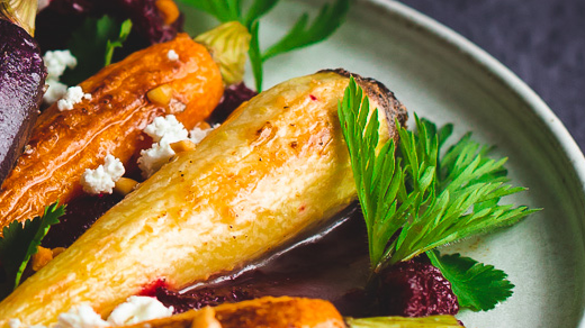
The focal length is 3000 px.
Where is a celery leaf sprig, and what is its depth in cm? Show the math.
Location: (429, 196)
Edge pixels: (343, 94), (512, 291)
Span in the image = √((512 − 343)² + (291 − 94)²) = 260 px
True span ≈ 5.3 cm
Distance from the camera = focal length × true span / span in the image = 3000 × 5.3 / 260 = 61.2 cm
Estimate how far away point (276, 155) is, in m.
0.61
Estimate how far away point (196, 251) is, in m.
0.60
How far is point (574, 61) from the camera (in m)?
0.73
